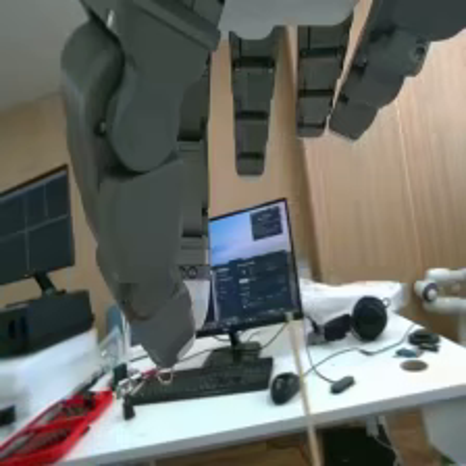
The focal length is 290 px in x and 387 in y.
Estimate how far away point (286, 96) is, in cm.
275.7
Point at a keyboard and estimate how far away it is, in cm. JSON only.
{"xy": [242, 377], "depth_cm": 82.4}
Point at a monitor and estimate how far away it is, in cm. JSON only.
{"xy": [36, 227], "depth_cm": 119.9}
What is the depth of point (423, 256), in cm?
245.8
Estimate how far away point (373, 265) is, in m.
2.434
